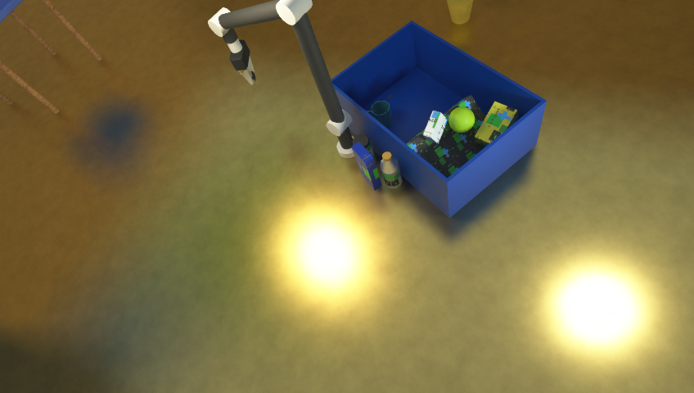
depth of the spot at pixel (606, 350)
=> 1.10m
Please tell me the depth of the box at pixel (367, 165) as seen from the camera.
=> 1.37m
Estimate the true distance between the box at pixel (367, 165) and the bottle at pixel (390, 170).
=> 0.08m
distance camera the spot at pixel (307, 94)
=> 1.82m
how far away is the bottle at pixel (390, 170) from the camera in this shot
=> 1.40m
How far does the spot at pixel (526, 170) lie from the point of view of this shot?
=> 1.41m
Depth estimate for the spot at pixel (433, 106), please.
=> 1.63m
